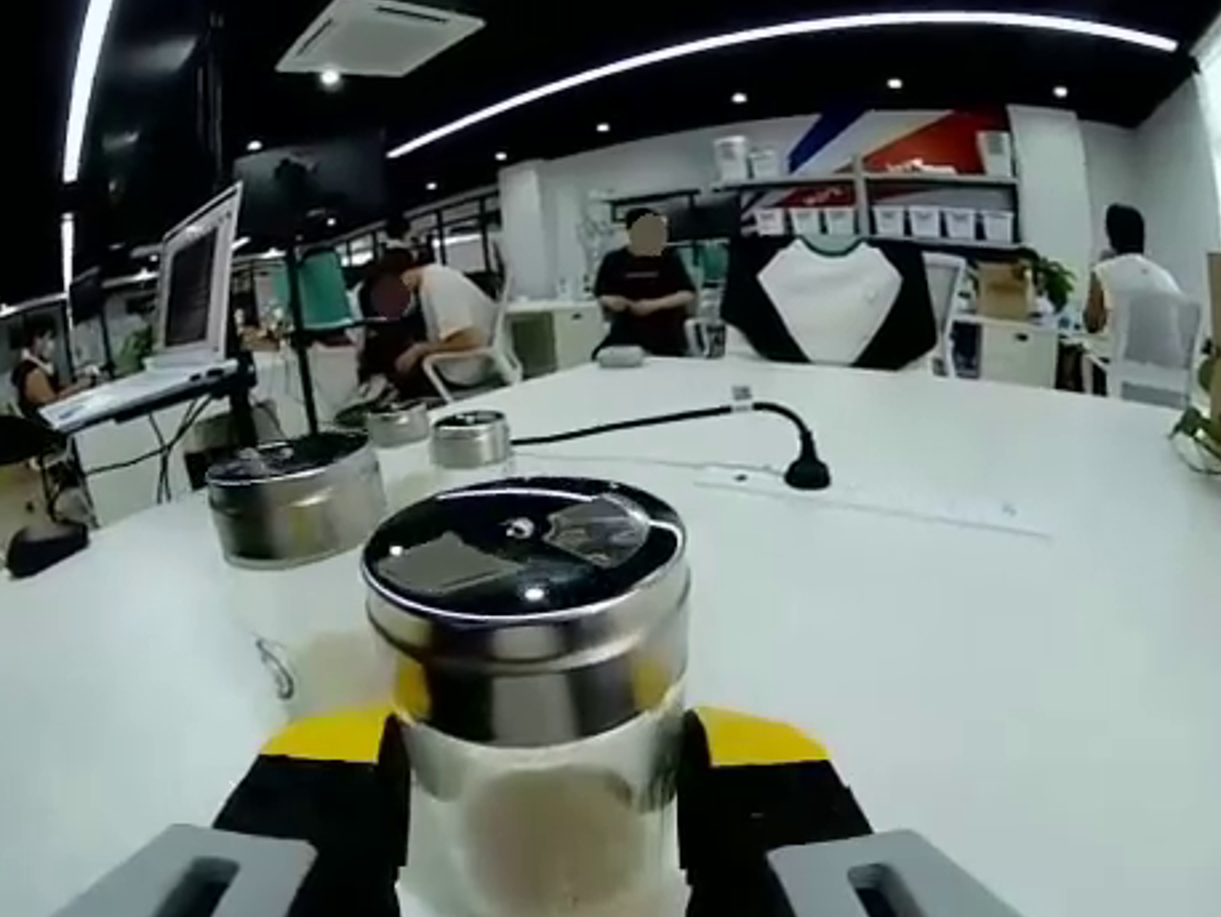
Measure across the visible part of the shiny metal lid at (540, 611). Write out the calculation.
True size ≈ 4.7 cm
Opposite edges: (369, 611), (683, 611)
Apparent size = 683 - 369 = 314 px
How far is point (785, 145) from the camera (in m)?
4.316
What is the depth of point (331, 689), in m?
0.148
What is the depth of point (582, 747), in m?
0.077
